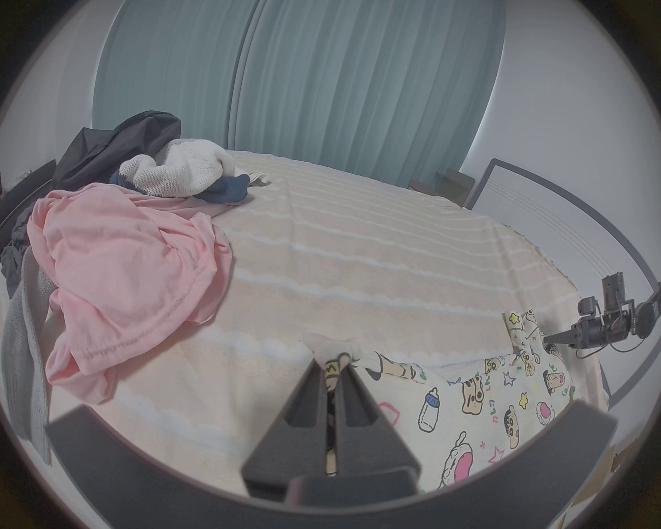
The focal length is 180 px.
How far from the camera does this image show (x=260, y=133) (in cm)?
96.0

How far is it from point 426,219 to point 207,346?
2.183 feet

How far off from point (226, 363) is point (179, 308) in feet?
0.183

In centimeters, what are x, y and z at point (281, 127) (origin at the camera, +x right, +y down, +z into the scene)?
(-31.4, -87.9, 95.1)

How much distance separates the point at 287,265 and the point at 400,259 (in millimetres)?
197

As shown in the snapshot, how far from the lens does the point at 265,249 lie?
0.772 ft

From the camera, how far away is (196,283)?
12.7cm

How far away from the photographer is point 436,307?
0.228 m

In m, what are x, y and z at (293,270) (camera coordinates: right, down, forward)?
(-0.046, 0.007, 0.218)

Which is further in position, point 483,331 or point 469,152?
point 469,152

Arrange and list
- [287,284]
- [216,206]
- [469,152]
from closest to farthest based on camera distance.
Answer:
1. [287,284]
2. [216,206]
3. [469,152]

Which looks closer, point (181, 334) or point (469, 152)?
point (181, 334)

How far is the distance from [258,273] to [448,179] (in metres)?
1.571

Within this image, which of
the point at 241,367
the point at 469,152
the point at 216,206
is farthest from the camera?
the point at 469,152

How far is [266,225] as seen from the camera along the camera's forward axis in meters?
0.283

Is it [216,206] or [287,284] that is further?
[216,206]

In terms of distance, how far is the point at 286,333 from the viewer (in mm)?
152

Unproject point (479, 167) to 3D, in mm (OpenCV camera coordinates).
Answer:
(1101, -713, 972)

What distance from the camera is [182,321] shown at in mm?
108

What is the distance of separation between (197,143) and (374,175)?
4.133ft

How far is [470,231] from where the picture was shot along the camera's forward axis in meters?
0.560

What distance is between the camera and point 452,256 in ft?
1.269

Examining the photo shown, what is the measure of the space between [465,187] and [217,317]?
5.089 feet
